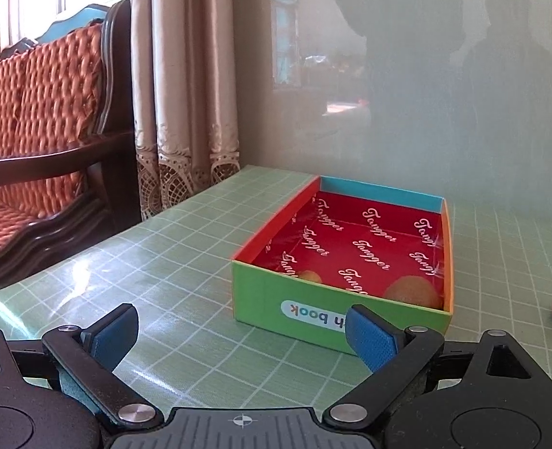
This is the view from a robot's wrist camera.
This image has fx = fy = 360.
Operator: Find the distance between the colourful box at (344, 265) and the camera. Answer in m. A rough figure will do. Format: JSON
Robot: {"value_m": 0.38}
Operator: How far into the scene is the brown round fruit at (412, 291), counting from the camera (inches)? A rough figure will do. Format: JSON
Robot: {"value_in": 10}
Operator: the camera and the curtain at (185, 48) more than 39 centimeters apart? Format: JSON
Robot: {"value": true}
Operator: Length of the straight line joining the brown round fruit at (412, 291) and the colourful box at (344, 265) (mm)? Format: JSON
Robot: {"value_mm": 123}
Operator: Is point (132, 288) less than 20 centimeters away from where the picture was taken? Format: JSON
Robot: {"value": false}
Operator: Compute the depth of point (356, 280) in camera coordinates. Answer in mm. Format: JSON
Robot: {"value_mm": 353}
